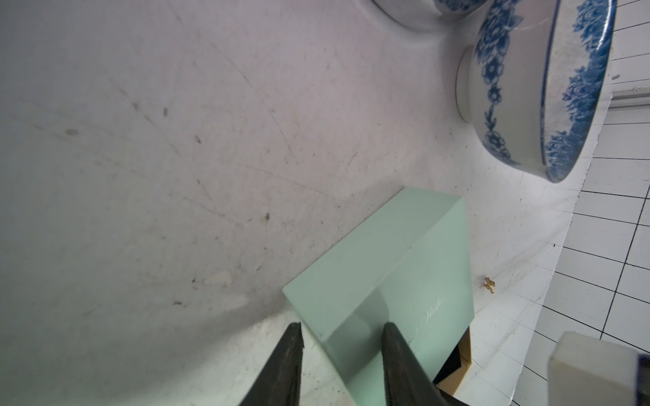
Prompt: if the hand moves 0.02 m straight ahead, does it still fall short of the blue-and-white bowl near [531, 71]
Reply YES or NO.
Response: YES

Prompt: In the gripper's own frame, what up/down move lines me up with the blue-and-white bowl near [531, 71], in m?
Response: up by 0.091 m

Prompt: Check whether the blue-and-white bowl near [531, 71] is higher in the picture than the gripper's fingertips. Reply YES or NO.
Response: YES

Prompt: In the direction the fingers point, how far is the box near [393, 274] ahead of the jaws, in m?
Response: 0.006 m

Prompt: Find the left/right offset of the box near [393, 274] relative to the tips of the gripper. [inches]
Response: right by 1.0 in

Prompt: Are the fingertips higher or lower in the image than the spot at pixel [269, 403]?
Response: higher

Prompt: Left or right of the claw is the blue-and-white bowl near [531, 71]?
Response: right

